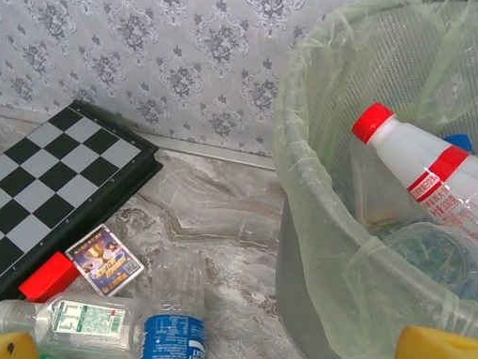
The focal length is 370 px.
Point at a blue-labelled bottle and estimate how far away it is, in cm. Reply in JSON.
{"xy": [172, 350], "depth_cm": 34.4}
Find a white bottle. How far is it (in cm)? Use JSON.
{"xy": [465, 192], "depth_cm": 24.0}
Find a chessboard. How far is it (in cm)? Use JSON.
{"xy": [58, 183], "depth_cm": 48.7}
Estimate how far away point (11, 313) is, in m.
0.387
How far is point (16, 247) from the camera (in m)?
0.435
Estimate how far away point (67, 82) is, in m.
0.568
